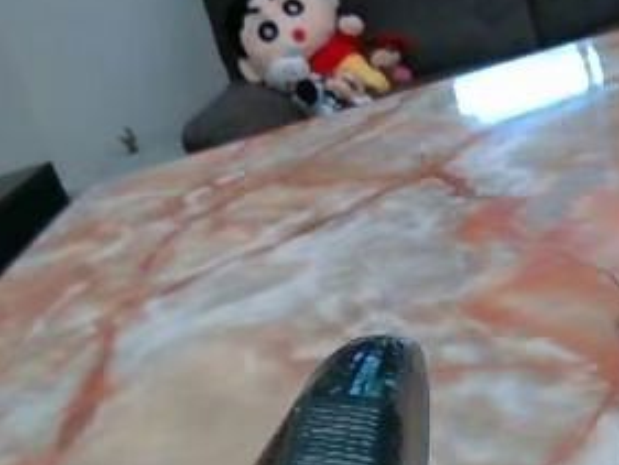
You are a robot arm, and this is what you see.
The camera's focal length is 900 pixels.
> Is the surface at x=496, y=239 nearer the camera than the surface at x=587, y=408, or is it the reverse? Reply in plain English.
That would be the surface at x=587, y=408.
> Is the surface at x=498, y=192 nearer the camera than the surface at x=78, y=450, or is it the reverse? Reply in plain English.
That would be the surface at x=78, y=450.
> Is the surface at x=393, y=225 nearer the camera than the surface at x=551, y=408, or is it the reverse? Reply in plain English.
That would be the surface at x=551, y=408.
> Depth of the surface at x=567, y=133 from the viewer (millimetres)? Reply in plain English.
Roughly 621 mm from the viewpoint.
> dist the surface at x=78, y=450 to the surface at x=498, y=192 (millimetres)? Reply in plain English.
About 286 mm, straight-line.
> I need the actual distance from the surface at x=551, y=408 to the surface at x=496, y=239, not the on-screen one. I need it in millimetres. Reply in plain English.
It comes to 176 mm.
